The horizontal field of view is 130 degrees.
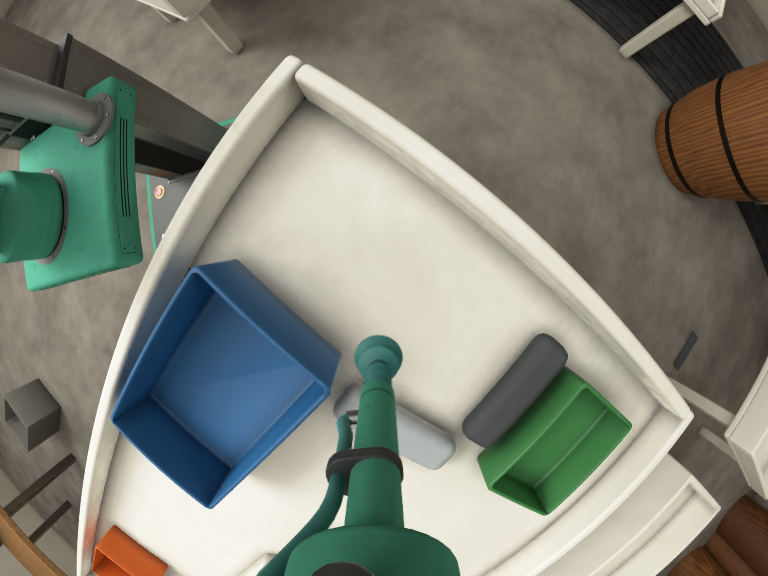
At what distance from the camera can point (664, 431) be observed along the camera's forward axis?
0.500 metres

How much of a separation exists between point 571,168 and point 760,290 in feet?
6.261

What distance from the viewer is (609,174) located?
1.221 meters

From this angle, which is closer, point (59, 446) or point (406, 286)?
point (406, 286)

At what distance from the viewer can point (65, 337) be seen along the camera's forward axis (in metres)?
1.357

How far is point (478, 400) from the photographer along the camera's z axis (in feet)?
1.785

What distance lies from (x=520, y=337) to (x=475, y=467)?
0.881 ft

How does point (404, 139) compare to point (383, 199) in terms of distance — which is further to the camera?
point (383, 199)

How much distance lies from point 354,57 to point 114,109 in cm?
108.8

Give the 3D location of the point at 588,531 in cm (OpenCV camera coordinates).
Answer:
(44.4, 52.8, 50.4)

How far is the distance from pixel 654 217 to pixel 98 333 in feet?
9.505

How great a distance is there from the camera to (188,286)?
395 mm

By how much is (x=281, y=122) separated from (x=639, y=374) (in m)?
0.762

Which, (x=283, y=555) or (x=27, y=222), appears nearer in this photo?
(x=283, y=555)

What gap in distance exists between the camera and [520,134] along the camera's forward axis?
120.4cm

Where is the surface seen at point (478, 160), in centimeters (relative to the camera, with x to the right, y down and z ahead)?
(36.9, -49.8, 122.5)

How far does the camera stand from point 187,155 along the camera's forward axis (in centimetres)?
79.4

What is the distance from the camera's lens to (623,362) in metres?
0.535

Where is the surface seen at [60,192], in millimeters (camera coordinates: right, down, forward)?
(-534, -158, 360)

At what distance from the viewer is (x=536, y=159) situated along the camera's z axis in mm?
1219

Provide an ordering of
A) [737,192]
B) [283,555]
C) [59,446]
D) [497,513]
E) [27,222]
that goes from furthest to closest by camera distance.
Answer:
[59,446] > [737,192] > [497,513] > [27,222] > [283,555]

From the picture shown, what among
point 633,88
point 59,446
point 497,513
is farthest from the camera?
point 59,446

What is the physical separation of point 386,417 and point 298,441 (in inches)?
19.85
